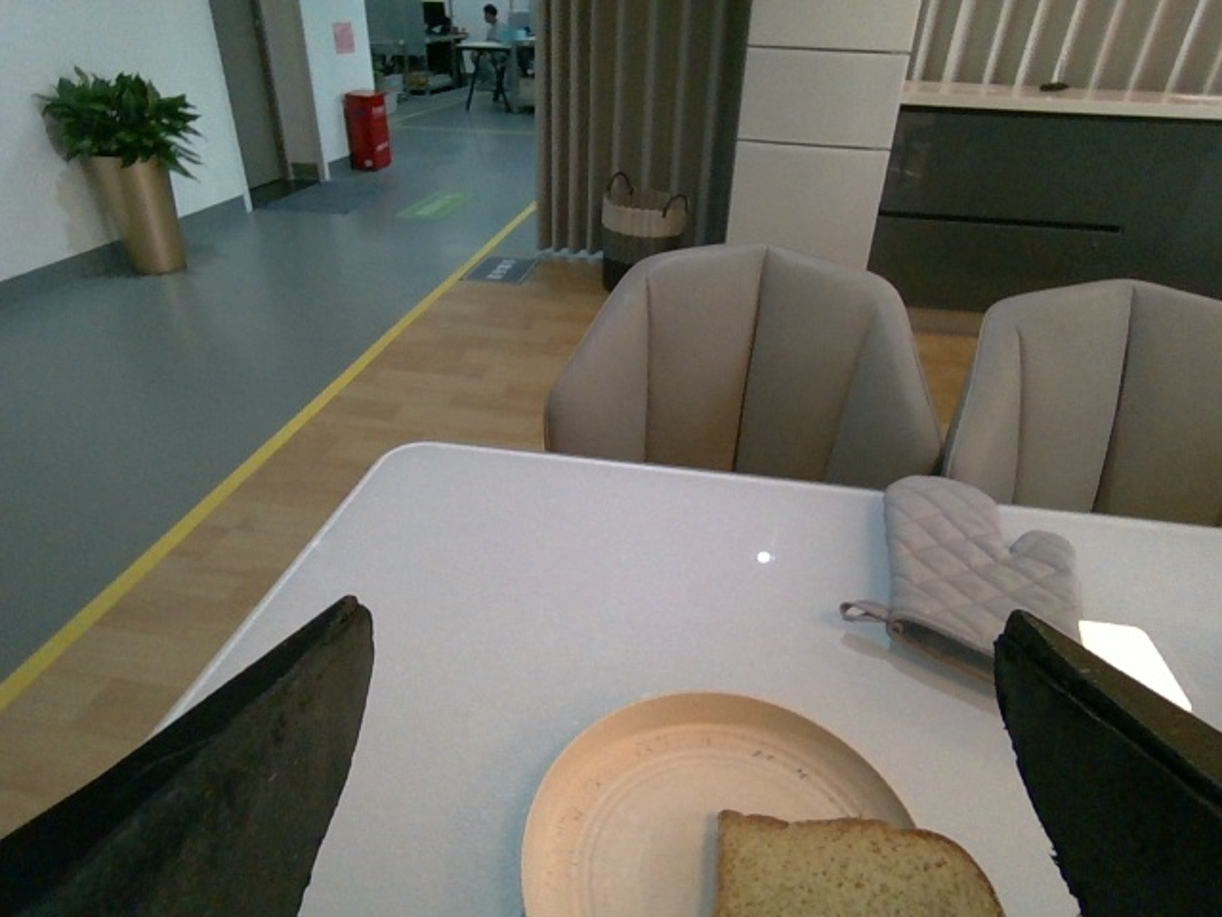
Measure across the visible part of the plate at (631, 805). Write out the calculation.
Physical size ≈ 20.6 cm
Edge pixels: (521, 873), (834, 736)
Apparent size = √((834 - 521)² + (873 - 736)²) = 342 px
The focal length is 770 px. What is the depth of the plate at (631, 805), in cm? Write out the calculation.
Depth = focal length · physical size / apparent size = 770 · 20.6 / 342 = 46.4 cm
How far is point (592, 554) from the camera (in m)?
0.696
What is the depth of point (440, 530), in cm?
72.2
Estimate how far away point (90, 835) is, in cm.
6.0
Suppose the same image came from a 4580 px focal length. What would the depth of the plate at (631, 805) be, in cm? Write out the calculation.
Depth = focal length · physical size / apparent size = 4580 · 20.6 / 342 = 275.9 cm
